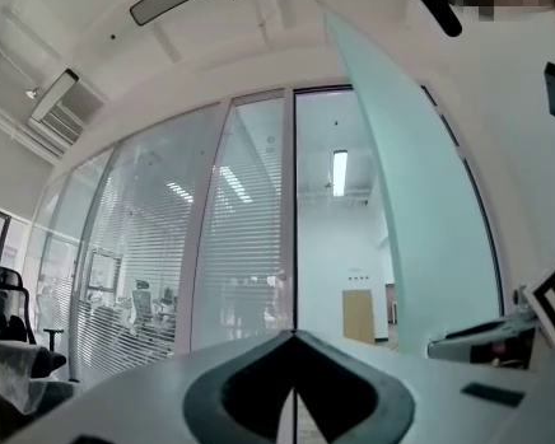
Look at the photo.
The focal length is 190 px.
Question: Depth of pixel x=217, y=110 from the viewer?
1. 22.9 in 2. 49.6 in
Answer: 2

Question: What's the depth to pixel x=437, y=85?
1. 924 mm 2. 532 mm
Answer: 1

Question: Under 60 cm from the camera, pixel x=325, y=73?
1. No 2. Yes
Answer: 1

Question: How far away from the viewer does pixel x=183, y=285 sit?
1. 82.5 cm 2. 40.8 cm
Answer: 1

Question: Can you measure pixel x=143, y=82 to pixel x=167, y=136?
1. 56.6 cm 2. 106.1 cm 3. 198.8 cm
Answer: 3

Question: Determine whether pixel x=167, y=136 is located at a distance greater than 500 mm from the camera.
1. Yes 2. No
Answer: 1

